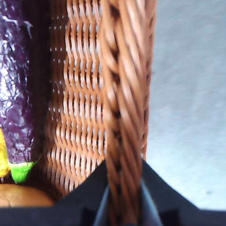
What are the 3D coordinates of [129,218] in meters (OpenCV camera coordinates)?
(0.007, 0.042, 0.100)

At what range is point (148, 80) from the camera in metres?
0.254

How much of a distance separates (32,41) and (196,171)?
0.248 meters

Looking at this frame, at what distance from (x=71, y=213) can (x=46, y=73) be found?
14.5cm

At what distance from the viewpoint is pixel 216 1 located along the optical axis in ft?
0.937

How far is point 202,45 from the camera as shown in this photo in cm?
29.6

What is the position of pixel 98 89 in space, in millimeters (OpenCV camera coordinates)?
(-10, -15, 167)

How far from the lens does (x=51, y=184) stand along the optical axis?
0.205 m

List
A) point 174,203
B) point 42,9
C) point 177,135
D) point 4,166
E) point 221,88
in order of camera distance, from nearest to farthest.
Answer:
point 174,203 < point 42,9 < point 4,166 < point 221,88 < point 177,135

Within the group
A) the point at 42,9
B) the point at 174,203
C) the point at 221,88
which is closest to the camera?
the point at 174,203

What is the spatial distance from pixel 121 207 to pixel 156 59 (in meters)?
0.250

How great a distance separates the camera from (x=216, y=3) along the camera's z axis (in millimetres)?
286

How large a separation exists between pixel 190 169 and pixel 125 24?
0.896ft

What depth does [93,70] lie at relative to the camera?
16.7 centimetres

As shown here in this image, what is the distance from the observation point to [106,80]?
0.094m

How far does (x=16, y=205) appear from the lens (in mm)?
183

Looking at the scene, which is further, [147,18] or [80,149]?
[80,149]

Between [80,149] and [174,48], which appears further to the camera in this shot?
[174,48]

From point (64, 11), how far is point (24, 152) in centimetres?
10.4

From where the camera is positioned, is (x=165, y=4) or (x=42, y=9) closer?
(x=42, y=9)

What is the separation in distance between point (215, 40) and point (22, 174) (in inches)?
9.78

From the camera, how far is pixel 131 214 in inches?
3.95

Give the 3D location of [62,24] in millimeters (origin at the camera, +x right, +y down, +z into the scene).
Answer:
(-35, -61, 176)
